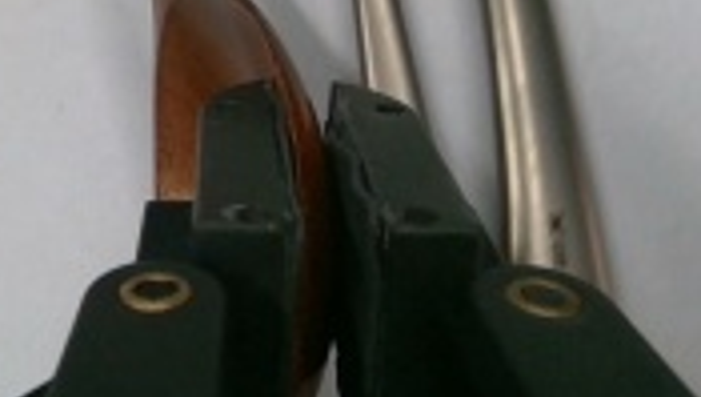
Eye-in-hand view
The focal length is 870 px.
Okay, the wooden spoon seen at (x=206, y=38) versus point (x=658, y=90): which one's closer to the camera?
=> wooden spoon seen at (x=206, y=38)
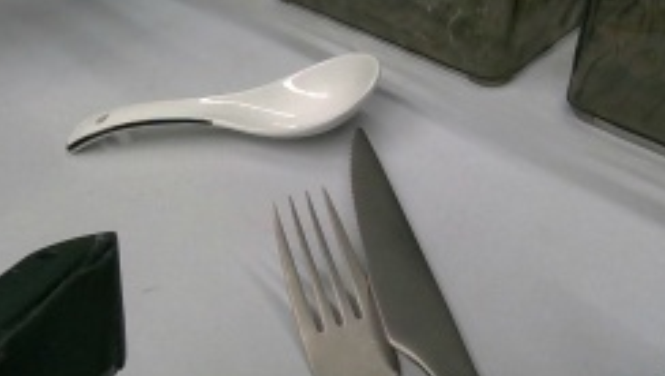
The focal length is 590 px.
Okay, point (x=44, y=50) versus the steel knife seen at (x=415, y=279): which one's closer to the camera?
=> steel knife seen at (x=415, y=279)
